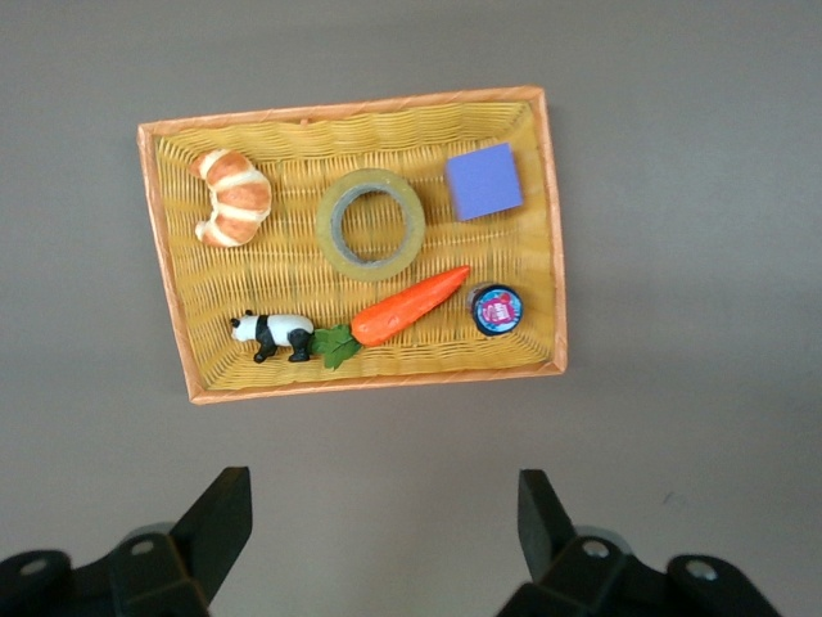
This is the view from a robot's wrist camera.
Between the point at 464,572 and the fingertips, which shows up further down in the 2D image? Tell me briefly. The point at 464,572 is further down in the 2D image.
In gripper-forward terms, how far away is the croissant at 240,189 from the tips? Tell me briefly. Something like 343 millimetres.
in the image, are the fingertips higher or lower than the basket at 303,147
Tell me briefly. In the image, the fingertips appear lower than the basket at 303,147.
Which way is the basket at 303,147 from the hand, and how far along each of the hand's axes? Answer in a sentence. Move 106 millimetres to the left, 204 millimetres up and 372 millimetres forward.
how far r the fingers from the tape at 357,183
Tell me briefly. Estimated at 381 millimetres.
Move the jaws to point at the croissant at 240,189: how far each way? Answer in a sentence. Translate 163 millimetres to the left and 156 millimetres up.
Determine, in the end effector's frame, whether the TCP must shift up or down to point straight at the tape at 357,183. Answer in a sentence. In the gripper's frame, the vertical direction toward the tape at 357,183 is up.
